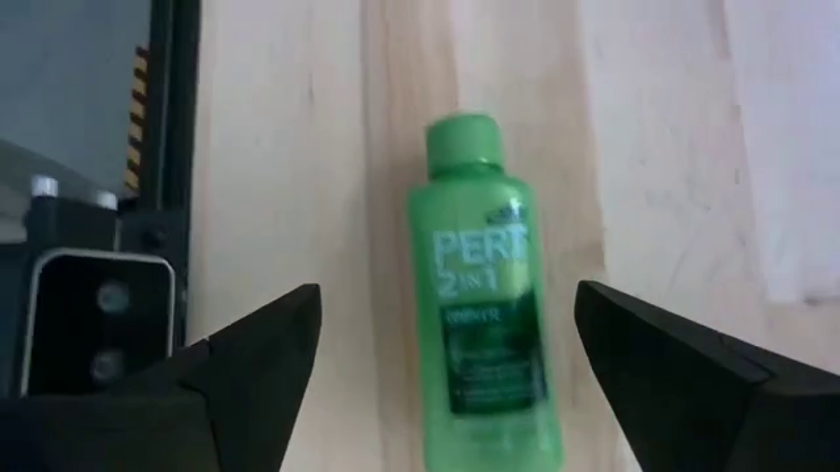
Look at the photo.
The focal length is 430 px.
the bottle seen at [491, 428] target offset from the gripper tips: 7 mm right; 24 mm down; 16 mm back
